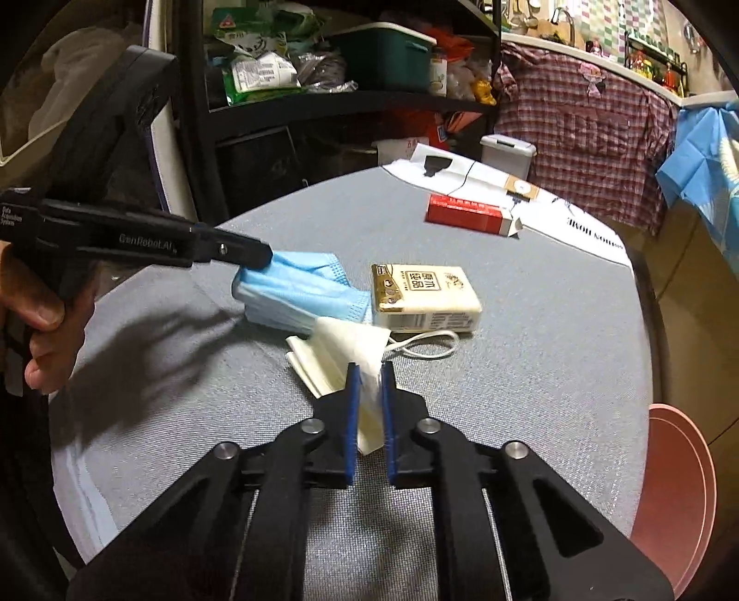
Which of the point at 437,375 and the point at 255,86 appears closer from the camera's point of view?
the point at 437,375

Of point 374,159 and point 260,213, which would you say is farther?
point 374,159

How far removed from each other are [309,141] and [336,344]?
0.570 m

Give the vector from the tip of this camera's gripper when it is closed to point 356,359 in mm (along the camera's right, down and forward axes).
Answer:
(-7, -9, 7)

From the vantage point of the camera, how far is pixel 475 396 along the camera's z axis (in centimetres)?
16.1

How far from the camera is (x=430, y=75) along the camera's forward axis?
554 mm

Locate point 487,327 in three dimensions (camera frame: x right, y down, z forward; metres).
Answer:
(0.091, 0.018, 0.204)

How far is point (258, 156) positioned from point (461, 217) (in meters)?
0.392

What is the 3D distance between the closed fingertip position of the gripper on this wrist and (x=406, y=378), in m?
0.050

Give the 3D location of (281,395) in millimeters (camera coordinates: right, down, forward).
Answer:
(-53, 56, 160)

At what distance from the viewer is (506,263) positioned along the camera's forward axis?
0.882ft

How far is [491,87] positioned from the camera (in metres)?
0.818

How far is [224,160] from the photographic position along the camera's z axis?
400 mm

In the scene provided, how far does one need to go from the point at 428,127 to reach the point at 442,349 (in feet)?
2.636

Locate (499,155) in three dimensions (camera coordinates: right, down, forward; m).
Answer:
(0.458, -0.520, 0.824)

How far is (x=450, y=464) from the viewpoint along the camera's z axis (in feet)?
0.201

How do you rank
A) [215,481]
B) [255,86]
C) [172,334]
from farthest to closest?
[255,86], [172,334], [215,481]

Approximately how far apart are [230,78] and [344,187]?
0.245 m

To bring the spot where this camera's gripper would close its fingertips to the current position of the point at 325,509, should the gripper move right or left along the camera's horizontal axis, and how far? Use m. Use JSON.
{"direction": "left", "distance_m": 0.023}

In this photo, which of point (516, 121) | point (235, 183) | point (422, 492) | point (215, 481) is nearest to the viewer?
point (215, 481)

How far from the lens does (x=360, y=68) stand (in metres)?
0.447

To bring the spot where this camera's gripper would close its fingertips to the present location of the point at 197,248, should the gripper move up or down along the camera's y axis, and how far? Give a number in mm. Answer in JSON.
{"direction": "up", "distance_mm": 62}

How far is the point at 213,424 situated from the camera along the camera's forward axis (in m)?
0.141

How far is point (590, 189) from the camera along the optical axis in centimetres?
81.4

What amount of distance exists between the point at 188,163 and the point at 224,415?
0.939ft

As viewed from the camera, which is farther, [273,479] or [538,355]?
[538,355]

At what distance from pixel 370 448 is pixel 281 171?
0.549 meters
